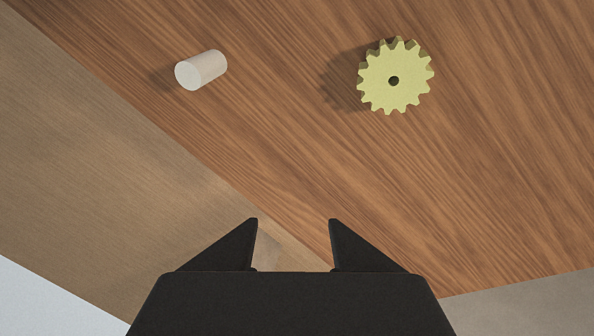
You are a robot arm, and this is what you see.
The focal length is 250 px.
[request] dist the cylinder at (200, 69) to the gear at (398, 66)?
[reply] About 14.6 cm.
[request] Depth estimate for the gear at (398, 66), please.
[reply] About 17.6 cm.
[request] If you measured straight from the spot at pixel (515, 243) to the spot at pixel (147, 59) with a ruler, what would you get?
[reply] About 42.4 cm.
